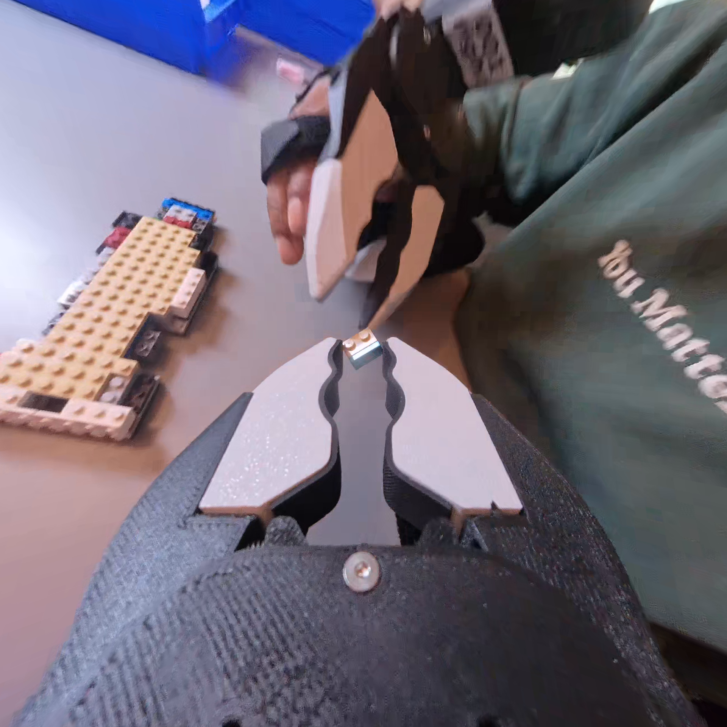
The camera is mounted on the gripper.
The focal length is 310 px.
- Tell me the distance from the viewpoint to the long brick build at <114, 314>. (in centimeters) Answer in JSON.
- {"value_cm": 16.3}
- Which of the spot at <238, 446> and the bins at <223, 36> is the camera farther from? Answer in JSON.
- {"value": "bins at <223, 36>"}
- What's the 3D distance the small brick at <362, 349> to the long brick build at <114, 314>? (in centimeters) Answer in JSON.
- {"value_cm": 13.6}
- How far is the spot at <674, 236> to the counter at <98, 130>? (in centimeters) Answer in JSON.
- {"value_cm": 43.2}
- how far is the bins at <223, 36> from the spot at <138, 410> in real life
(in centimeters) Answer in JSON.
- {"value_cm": 46.4}
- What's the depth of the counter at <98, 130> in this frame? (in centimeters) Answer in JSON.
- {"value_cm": 25.5}
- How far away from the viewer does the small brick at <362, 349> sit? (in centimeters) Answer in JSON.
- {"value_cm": 14.0}
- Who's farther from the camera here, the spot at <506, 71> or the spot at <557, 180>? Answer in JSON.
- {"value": "spot at <557, 180>"}
